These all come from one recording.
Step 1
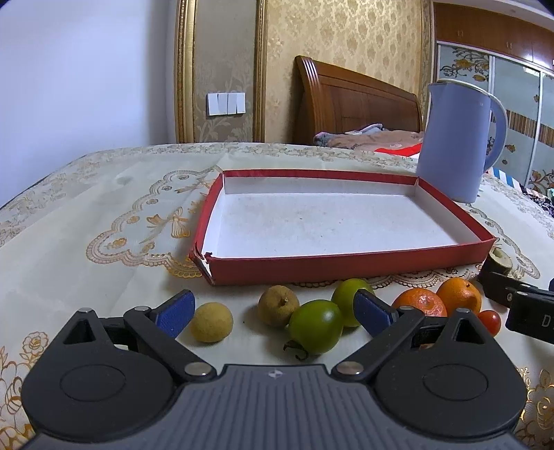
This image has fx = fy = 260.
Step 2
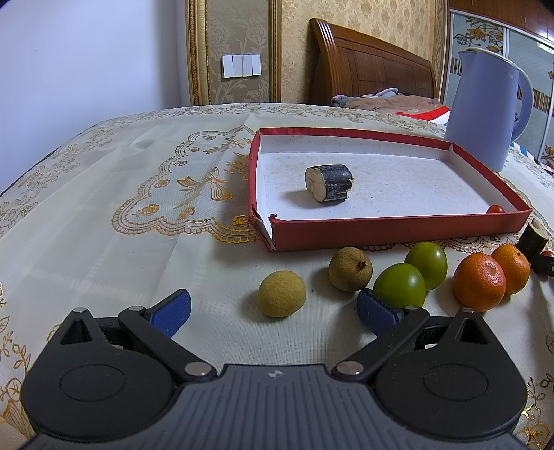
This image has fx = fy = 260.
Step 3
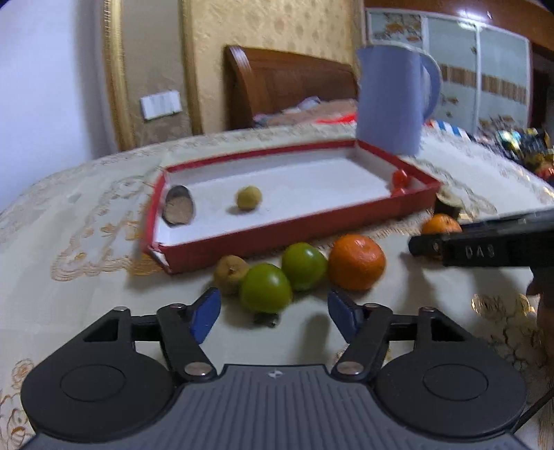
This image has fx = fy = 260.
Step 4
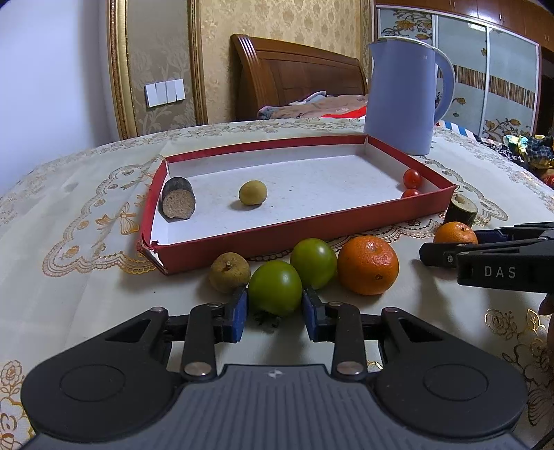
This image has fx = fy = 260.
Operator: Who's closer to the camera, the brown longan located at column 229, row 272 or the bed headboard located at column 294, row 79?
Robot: brown longan
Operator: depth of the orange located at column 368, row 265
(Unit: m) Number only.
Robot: 0.158
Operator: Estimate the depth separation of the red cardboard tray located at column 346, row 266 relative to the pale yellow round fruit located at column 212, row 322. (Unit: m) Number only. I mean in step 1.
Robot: 0.050
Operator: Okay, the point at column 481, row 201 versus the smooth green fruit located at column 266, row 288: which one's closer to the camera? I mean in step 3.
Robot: smooth green fruit located at column 266, row 288
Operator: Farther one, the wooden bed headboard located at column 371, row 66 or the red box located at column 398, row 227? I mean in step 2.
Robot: wooden bed headboard
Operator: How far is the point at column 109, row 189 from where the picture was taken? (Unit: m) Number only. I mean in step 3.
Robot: 0.381
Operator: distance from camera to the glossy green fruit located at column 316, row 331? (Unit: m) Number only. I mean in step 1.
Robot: 0.143
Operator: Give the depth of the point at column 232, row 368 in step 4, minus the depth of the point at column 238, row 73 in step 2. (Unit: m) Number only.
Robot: -0.787
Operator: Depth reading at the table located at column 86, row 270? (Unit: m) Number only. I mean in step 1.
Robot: 0.204
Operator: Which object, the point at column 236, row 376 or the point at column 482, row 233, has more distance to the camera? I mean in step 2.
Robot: point at column 482, row 233
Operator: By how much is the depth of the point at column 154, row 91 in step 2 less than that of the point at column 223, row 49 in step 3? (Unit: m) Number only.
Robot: 0.291
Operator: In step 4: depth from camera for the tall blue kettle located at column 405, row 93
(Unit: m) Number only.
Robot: 0.385
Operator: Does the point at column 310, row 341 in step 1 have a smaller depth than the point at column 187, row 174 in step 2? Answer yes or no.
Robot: Yes.
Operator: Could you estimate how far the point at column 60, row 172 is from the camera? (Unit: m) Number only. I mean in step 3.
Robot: 0.549
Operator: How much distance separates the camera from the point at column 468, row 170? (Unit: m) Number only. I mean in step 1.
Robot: 0.381
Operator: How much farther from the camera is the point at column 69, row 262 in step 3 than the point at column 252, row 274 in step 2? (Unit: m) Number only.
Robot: 0.046
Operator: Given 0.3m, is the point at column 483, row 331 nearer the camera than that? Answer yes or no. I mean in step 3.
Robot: Yes.
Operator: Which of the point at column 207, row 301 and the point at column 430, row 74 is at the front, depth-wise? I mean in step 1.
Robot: point at column 207, row 301
